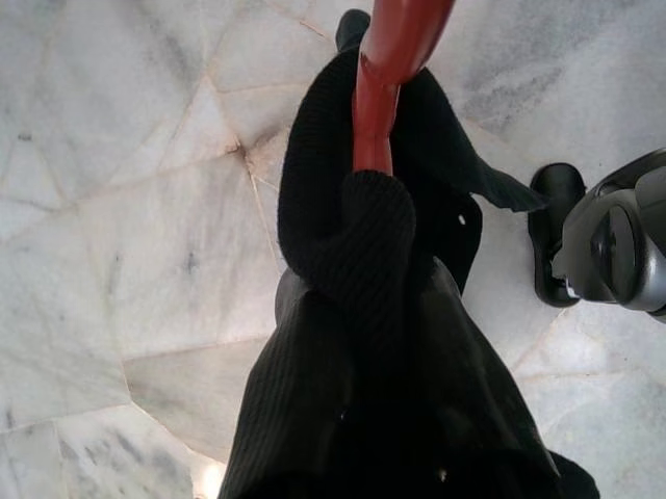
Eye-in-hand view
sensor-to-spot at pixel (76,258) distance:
80.6 centimeters
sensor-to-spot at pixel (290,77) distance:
64.2 centimeters
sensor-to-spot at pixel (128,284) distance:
77.9 centimeters
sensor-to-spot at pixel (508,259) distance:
62.6 centimeters
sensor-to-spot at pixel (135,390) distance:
80.5 centimeters
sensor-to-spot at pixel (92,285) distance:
80.3 centimeters
